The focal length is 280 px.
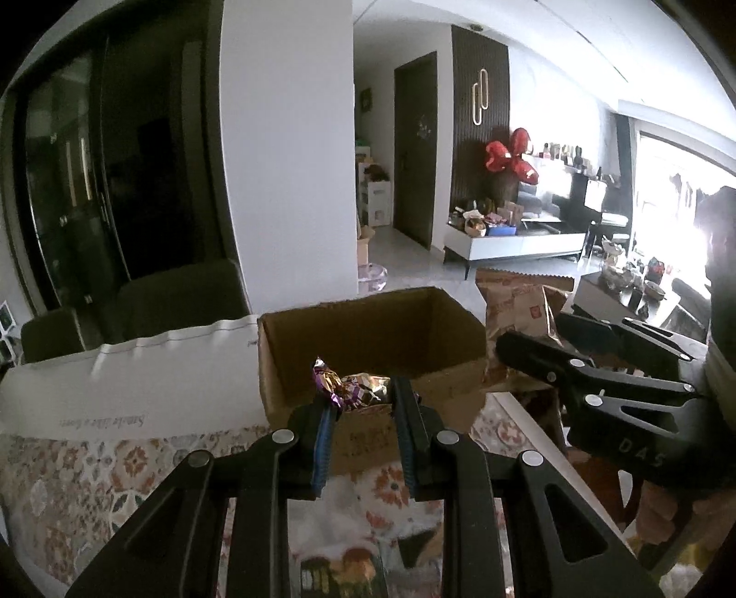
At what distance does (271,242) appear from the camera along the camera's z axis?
1256 mm

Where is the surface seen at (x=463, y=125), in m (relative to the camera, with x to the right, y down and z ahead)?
(0.829, -1.572, 1.897)

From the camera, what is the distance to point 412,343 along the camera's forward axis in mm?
403

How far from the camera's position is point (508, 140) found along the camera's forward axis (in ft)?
6.722

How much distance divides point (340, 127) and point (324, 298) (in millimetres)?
888

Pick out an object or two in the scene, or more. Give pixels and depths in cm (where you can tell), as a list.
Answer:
- open cardboard box [441,391]: 24.7 cm
- floral cloth [69,487]
- white paper sheet [137,382]: 40.2 cm

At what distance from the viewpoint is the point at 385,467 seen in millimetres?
307

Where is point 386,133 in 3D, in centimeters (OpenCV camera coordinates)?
(27.1, -227.0, 306.6)

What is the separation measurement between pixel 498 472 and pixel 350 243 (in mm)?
1401

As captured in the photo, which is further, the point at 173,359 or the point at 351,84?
the point at 351,84

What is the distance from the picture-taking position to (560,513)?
44 millimetres

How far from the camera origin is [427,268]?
2460 millimetres

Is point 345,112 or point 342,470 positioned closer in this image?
point 342,470

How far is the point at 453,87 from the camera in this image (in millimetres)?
1704

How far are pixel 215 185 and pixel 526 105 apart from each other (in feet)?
9.267

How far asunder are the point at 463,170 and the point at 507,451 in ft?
7.904

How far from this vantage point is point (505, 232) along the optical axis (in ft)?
6.996

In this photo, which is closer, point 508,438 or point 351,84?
point 508,438
